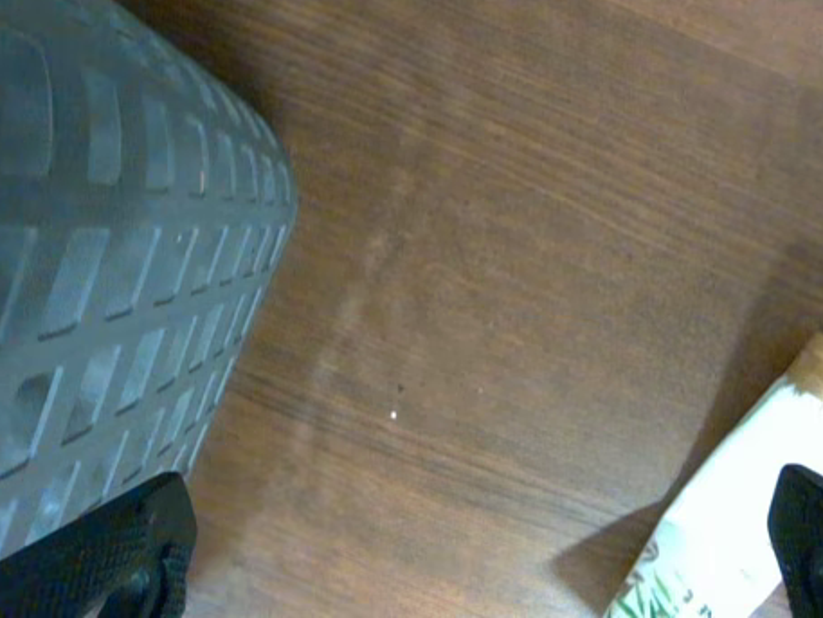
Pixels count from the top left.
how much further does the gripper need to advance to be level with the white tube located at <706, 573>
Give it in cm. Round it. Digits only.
13

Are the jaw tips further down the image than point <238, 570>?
no

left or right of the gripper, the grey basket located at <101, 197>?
left

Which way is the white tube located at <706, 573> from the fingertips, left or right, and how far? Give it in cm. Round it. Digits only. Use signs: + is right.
+11

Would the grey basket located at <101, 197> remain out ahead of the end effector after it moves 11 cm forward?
no

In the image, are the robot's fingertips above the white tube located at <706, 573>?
yes

